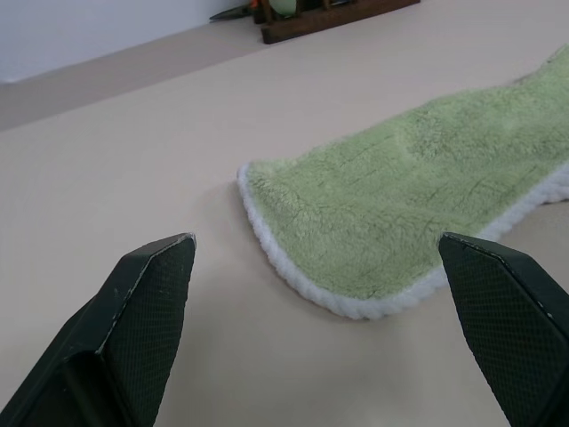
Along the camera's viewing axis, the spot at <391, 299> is 0.145 metres out.
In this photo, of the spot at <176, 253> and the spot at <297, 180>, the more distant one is the spot at <297, 180>.
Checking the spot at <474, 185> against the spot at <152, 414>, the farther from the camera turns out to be the spot at <474, 185>.
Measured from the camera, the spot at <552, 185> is 0.176 metres away.
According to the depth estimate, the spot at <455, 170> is 0.198 metres from the camera.
